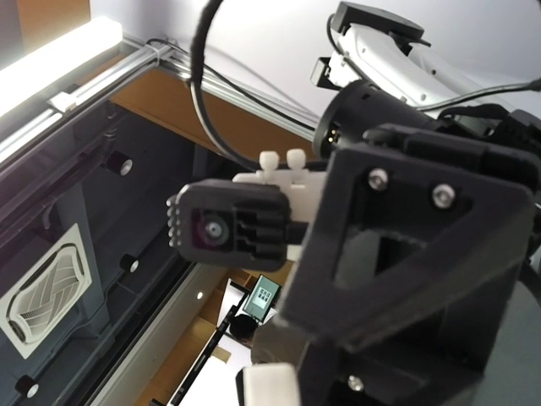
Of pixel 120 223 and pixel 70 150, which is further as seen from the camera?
pixel 120 223

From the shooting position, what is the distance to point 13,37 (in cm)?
219.1

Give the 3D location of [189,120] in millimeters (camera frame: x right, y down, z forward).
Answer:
(-308, -332, 1705)

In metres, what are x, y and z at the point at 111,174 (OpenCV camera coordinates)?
(-1.504, -0.276, 4.041)

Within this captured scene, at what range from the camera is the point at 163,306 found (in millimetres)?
5127

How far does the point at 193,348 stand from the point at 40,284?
8.598 ft

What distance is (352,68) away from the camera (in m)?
0.388

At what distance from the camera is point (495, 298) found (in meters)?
0.124

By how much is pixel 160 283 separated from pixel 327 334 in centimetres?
542.2

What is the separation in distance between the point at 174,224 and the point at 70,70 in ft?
1.790

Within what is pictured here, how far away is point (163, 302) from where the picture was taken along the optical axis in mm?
5164

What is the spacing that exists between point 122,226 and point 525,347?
463.4cm

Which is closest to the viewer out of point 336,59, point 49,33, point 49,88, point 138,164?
point 336,59

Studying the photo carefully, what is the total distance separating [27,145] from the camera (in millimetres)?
567

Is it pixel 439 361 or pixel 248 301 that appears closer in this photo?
pixel 439 361

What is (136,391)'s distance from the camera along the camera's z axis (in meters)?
5.202

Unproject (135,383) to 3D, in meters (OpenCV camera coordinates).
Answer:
(-1.664, 2.296, 5.128)

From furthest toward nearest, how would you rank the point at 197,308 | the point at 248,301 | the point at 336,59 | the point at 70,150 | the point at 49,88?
the point at 197,308 → the point at 248,301 → the point at 70,150 → the point at 49,88 → the point at 336,59

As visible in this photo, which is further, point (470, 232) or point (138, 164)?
point (138, 164)

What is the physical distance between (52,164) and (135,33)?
2820 millimetres

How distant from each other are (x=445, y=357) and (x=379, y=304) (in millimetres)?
72

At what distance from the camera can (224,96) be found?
29.65 inches

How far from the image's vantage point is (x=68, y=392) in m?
4.366
